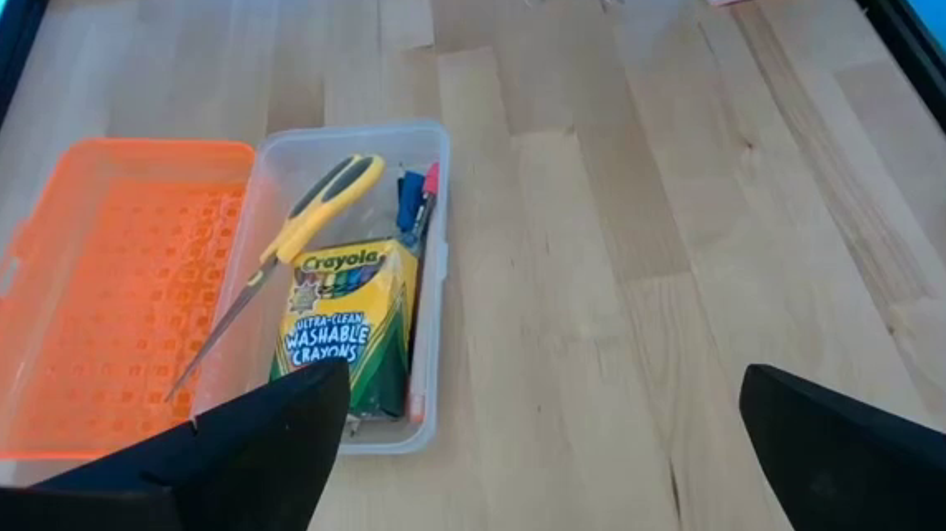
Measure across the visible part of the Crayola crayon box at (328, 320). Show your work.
True size ≈ 7.5 cm
Edge pixels: (283, 314), (410, 331)
Size in pixels = sqrt((410 - 283)^2 + (331 - 314)^2) = 128 px
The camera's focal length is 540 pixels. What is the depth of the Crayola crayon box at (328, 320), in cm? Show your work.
Depth = focal length * true size / size in pixels = 540 * 7.5 / 128 = 31.6 cm
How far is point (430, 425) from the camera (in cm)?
29.9
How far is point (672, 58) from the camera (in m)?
0.404
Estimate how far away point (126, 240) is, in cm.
37.4
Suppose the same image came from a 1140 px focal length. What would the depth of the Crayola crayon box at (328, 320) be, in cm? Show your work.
Depth = focal length * true size / size in pixels = 1140 * 7.5 / 128 = 66.8 cm
